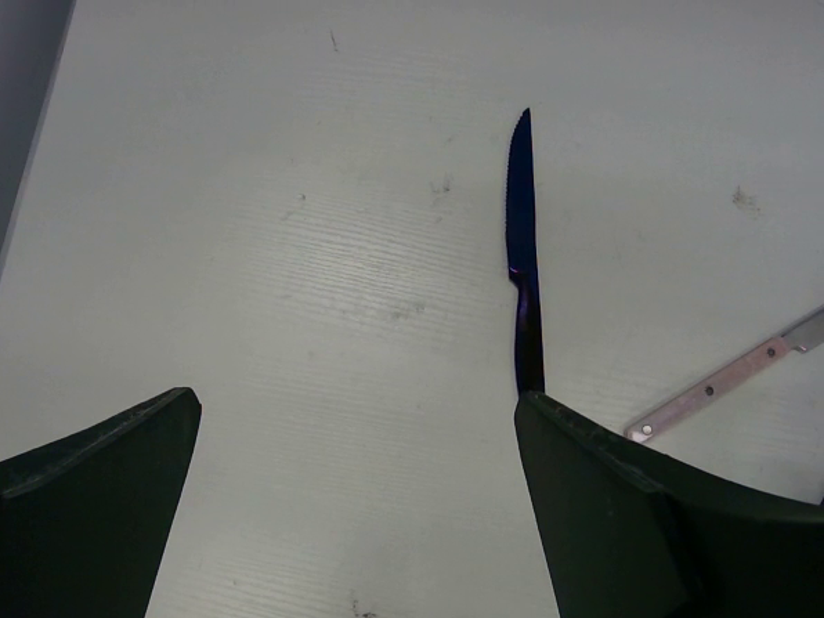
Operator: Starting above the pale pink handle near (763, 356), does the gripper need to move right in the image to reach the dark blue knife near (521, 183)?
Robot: no
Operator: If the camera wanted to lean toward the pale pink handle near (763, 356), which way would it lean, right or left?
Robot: right
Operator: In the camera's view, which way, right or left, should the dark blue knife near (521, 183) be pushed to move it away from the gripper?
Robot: right
